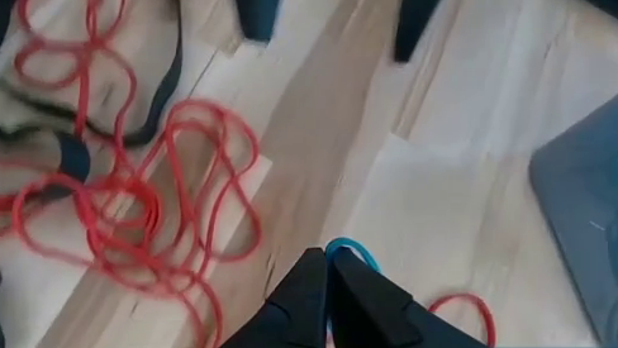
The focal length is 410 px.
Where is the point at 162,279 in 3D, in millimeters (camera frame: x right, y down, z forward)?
(-60, 43, 162)

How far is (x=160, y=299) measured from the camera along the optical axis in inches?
6.30

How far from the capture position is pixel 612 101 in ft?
0.62

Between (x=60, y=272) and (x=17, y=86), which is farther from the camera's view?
(x=17, y=86)

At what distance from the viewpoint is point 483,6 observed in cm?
27.0

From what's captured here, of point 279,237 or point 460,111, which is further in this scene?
point 460,111

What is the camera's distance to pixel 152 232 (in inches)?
6.58

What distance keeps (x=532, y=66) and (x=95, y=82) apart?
0.25m

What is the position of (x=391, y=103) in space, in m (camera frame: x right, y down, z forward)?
(0.044, -0.038, 0.225)

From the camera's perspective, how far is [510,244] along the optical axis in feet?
0.69

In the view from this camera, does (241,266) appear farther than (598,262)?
No

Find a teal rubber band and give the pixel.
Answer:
[370,261]

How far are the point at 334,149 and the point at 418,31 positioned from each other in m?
0.12

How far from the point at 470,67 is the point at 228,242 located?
0.17 meters

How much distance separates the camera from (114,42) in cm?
19.2

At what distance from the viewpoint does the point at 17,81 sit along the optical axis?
0.17 meters

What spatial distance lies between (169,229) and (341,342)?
107 mm

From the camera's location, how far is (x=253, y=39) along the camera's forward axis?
0.09 metres
